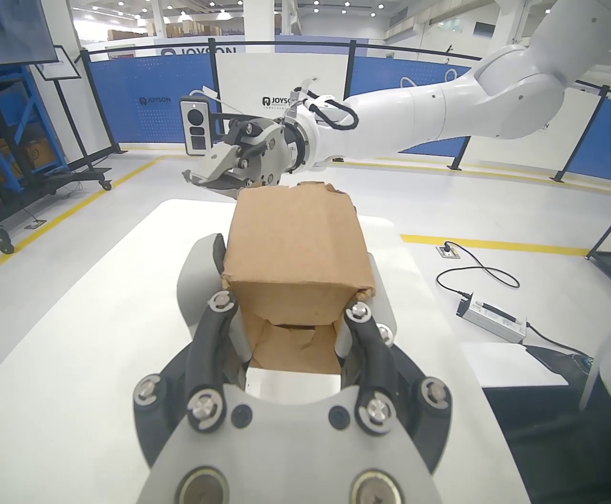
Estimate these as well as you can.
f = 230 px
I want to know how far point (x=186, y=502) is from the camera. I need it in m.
0.04

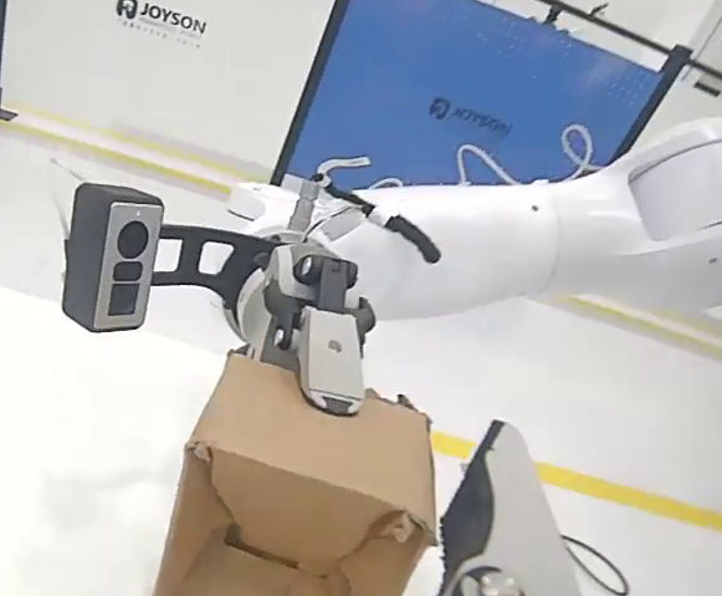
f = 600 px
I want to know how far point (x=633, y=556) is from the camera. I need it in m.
1.77

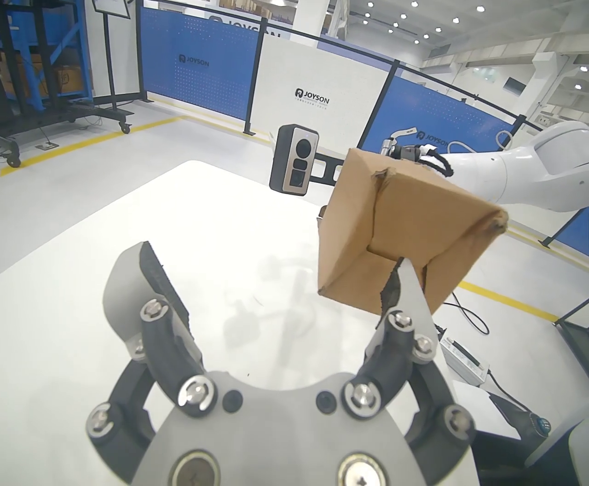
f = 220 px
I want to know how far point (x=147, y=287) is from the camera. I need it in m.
0.08

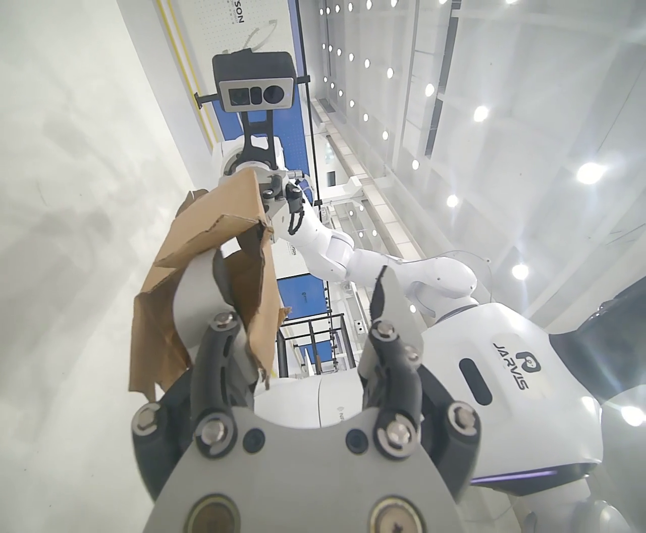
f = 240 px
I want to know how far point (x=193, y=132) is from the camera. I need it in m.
2.34

